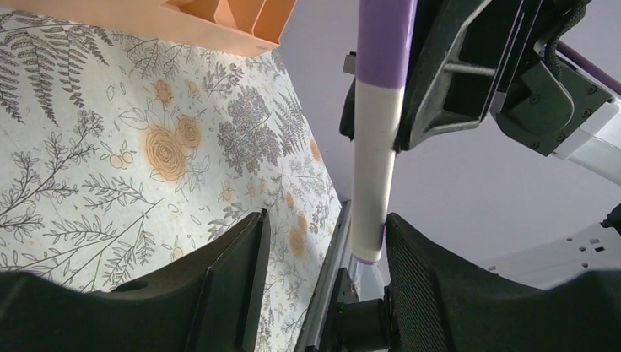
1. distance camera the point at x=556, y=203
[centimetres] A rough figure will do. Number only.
67
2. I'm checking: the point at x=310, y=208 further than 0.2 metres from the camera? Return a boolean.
True
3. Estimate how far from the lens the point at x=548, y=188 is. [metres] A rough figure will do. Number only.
0.67
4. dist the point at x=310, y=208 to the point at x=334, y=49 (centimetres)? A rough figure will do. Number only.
31
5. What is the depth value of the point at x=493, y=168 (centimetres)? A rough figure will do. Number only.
68
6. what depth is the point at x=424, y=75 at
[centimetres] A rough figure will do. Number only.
10
